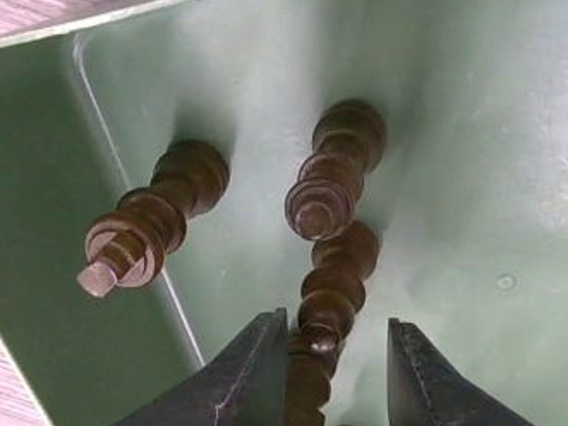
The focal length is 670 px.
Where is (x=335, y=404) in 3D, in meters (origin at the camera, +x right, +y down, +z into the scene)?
(0.016, 0.058, 0.201)

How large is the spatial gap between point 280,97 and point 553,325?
0.306 ft

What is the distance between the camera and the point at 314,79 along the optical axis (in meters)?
0.16

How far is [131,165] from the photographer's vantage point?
0.18 m

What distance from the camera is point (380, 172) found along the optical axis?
0.543ft

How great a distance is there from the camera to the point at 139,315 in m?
0.18

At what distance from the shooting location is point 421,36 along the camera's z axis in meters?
0.15

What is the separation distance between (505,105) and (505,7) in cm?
2.1

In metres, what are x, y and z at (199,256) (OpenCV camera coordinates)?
(-0.023, 0.012, 0.187)

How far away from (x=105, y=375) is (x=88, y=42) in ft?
0.26

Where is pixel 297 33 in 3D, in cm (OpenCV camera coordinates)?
(0.3, -4.1, 15.6)

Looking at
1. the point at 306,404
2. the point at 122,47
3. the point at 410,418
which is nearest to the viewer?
the point at 410,418

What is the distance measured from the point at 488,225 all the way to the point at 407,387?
7.4 centimetres

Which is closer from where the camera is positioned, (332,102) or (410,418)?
(410,418)

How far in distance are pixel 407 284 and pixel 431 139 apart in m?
0.04

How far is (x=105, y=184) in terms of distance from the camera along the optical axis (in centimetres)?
17.7

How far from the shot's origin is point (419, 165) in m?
0.16

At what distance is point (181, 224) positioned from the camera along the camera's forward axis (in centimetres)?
14.9

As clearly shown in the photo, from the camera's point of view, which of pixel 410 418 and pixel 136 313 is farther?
pixel 136 313

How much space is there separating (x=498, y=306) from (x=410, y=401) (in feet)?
0.28

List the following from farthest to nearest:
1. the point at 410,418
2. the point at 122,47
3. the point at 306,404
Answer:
the point at 122,47 > the point at 306,404 > the point at 410,418

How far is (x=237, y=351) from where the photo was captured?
0.390 feet
